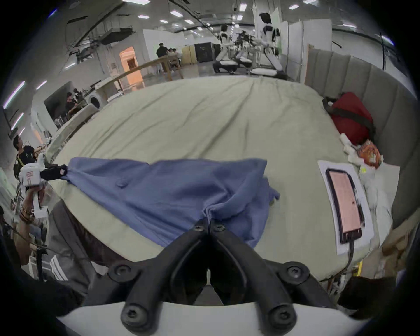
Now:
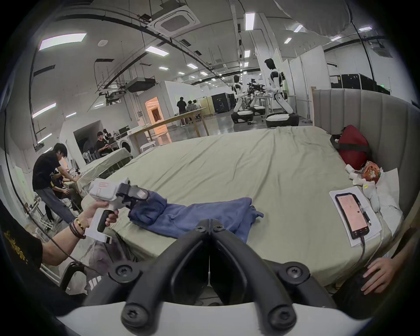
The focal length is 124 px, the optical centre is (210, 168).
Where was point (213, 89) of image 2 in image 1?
[199, 38]
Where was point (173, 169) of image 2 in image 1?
[124, 118]
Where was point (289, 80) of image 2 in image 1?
[284, 40]
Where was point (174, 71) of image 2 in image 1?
[155, 20]
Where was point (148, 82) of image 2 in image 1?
[124, 32]
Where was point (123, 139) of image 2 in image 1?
[91, 95]
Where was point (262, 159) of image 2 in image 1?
[231, 103]
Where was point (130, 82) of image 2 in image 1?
[104, 35]
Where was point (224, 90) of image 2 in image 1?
[210, 40]
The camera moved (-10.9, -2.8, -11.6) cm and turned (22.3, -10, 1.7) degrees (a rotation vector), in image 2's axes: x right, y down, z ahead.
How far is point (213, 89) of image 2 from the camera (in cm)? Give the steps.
Match in image 1: (199, 38)
Lens distortion: too large to triangulate
Depth ≈ 707.9 cm
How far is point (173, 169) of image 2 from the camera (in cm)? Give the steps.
Match in image 1: (124, 118)
Lens distortion: too large to triangulate
Depth ≈ 71.6 cm
